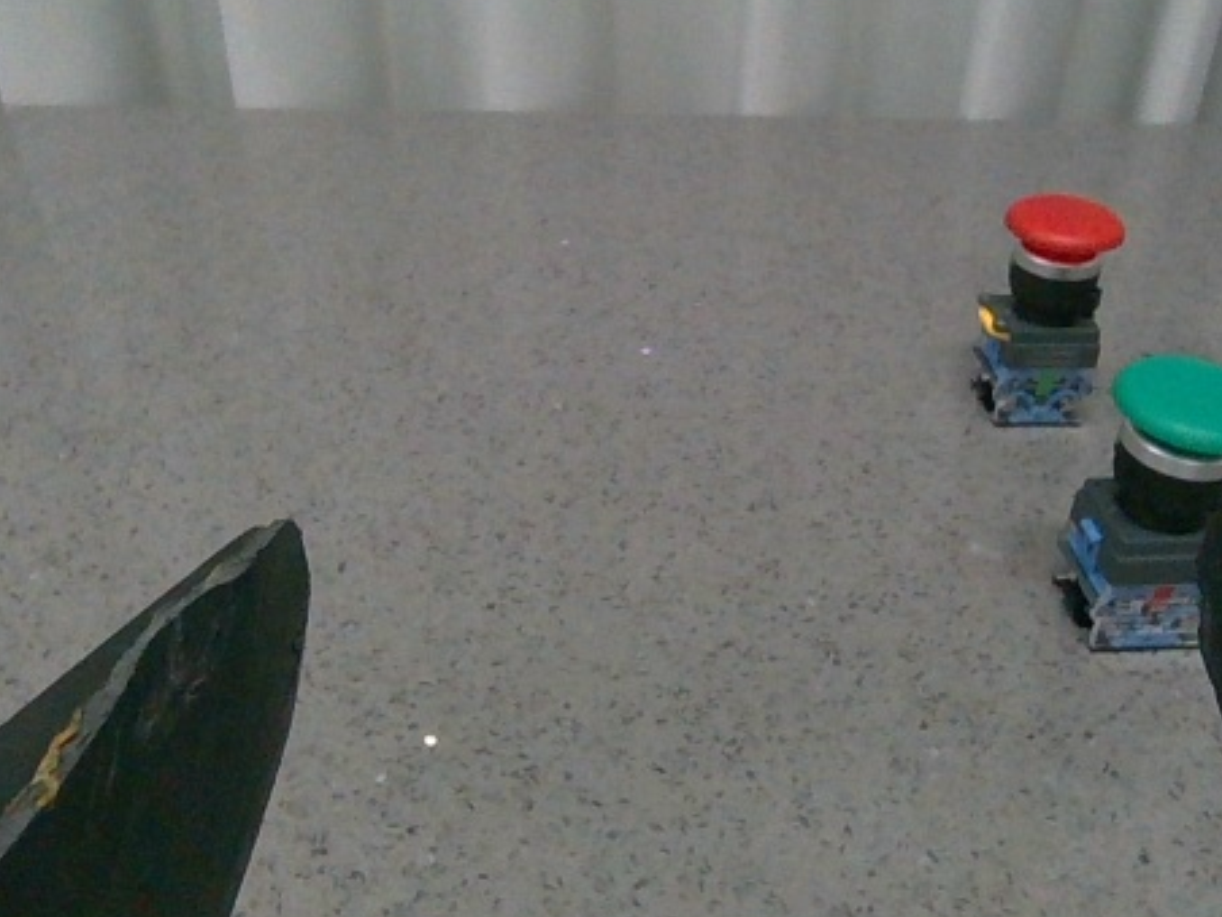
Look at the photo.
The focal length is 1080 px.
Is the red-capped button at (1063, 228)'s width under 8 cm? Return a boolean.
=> True
